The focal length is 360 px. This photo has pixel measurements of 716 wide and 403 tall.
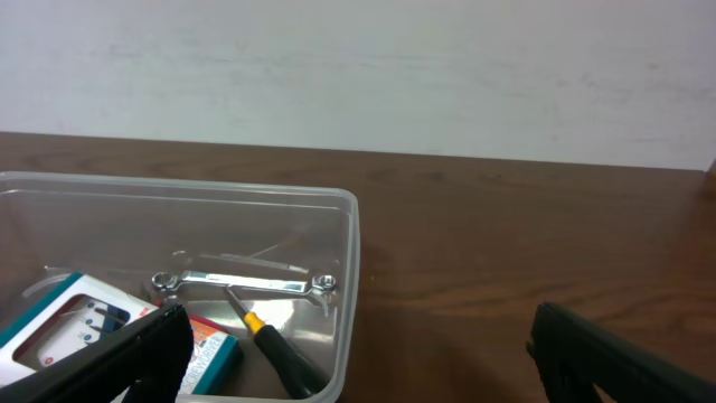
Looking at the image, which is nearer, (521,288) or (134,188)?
(134,188)

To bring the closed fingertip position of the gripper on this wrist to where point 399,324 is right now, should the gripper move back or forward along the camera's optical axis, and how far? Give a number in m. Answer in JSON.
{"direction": "forward", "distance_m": 0.213}

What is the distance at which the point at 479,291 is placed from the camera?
343mm

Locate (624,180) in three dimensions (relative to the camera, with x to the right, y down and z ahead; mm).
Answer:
(418, -30, 557)

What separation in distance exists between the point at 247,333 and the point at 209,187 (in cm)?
12.2

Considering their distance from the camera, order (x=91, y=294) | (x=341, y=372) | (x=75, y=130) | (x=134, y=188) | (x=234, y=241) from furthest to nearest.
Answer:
(x=75, y=130) → (x=234, y=241) → (x=134, y=188) → (x=91, y=294) → (x=341, y=372)

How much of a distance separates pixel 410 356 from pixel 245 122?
18.02 inches

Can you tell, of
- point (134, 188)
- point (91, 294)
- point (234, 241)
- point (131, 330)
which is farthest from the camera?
point (234, 241)

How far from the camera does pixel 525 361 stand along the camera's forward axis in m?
0.281

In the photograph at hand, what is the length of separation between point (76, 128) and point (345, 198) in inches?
23.24

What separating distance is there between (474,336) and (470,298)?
0.044m

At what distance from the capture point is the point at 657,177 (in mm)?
573

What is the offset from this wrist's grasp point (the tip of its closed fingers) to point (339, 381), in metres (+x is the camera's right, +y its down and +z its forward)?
(-0.007, 0.051, 0.076)

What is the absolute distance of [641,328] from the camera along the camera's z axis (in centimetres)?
31.1

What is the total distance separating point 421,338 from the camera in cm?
29.6

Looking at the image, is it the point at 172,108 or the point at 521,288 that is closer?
the point at 521,288

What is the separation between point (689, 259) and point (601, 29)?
31.9cm

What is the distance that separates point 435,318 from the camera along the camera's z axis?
12.34 inches

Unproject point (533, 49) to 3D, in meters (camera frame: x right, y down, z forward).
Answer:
(0.255, -0.215, 0.516)

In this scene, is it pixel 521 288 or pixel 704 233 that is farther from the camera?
pixel 704 233

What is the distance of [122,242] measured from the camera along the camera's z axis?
33.2 centimetres

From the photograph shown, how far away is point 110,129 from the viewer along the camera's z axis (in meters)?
0.616

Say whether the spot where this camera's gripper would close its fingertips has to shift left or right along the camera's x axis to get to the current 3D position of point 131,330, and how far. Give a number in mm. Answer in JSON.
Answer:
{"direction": "left", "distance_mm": 46}

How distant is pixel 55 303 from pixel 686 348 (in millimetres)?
480

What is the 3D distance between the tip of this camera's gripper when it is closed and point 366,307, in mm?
235

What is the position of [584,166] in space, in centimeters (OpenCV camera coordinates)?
(38.5, -5.7, 60.3)

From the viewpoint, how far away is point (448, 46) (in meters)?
0.520
